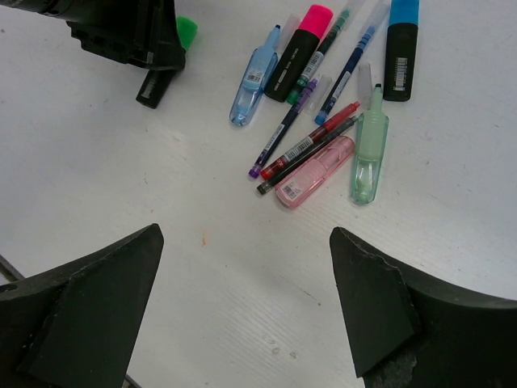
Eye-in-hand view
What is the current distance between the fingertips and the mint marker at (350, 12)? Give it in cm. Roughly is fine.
Around 29 cm, I'd say.
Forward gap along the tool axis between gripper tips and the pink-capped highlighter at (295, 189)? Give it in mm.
That'd be 105 mm.
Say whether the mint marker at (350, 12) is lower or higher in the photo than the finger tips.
In the photo, the mint marker at (350, 12) appears higher than the finger tips.
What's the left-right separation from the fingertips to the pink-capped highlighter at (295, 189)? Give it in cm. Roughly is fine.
My estimate is 4 cm to the right.
